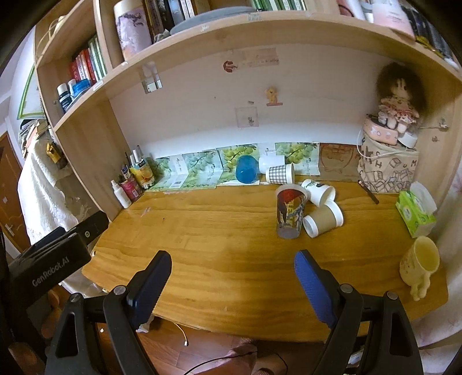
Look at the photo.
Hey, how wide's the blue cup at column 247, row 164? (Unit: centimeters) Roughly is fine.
8 cm.
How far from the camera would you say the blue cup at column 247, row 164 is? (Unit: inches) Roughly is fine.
23 in.
